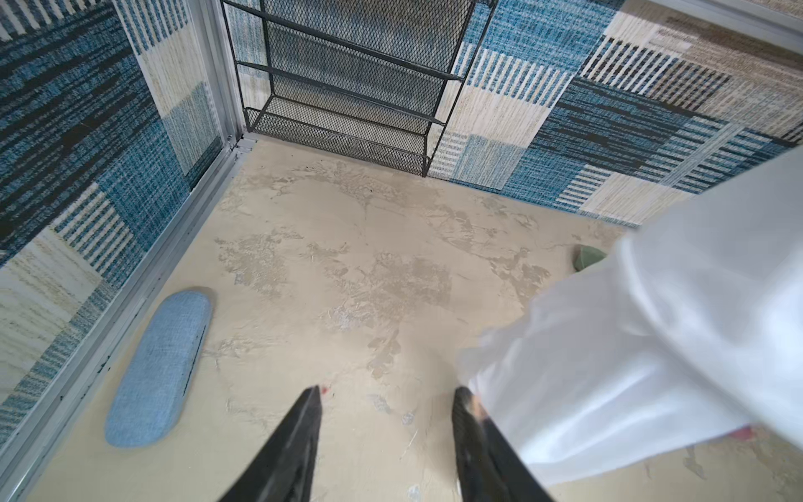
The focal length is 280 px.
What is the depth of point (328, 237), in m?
0.50
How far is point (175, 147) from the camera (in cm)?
48.7
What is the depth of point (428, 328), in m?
0.44
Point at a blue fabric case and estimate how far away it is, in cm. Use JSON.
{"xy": [152, 391], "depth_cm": 29.6}
